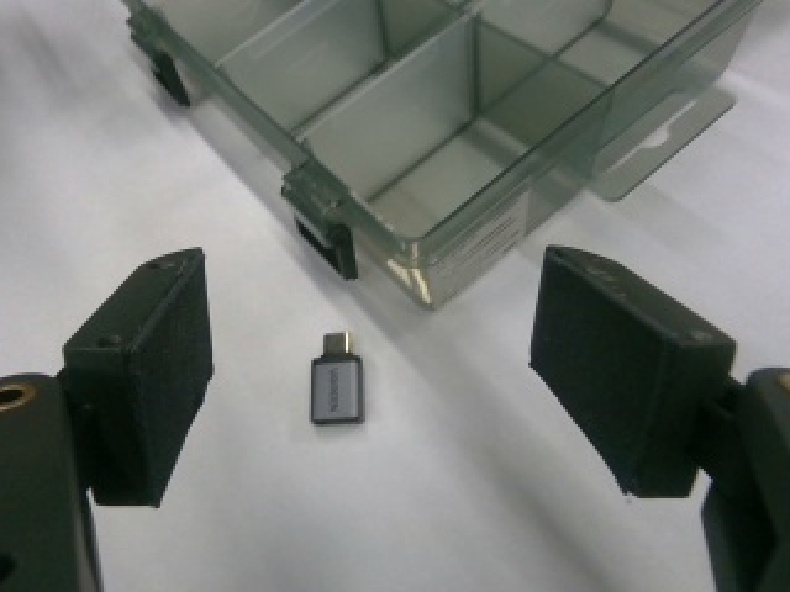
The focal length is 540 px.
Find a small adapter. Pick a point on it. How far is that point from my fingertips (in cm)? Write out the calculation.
Where the fingertips would meet: at (377, 337), depth ≈ 11.2 cm
Small adapter: at (336, 371), depth ≈ 15.0 cm
Forward = object depth - fingertip depth = 15.0 - 11.2 = 3.8 cm
Right of the fingertips ≈ -0.8 cm
Down from the fingertips ≈ 1.2 cm
Straight-line distance = sqrt(forward^2 + right^2 + down^2) = sqrt(3.8^2 + (-0.8)^2 + 1.2^2) = 4.1 cm
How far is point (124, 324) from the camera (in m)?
0.07
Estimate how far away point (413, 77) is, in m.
0.15
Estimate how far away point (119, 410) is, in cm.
6.9
